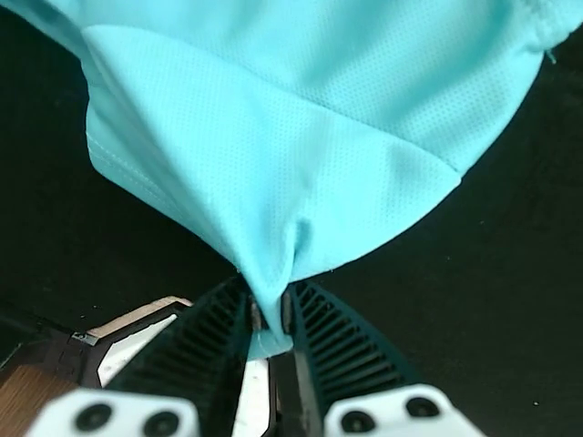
Query: Looking at this photo, would you say point (153, 297) is nearer to the camera than point (123, 379)? Return a boolean.
Result: false
Query: Looking at this photo, would you say point (158, 304) is nearer to the camera than point (213, 335)? Return a boolean.
Result: false
Query: Looking at this photo, would you say point (260, 268) is nearer to the camera than point (13, 289)? Return a boolean.
Result: true
Query: Range to point (35, 248)? Round it. Use a full sentence.
Result: Along the camera's viewing axis, point (35, 248) is 0.23 metres out.
Query: How far is point (213, 335) located from point (13, 289)? Round it. Use a full sentence.
Result: Measured in 3D, the distance from point (213, 335) to point (13, 289) is 0.20 metres.
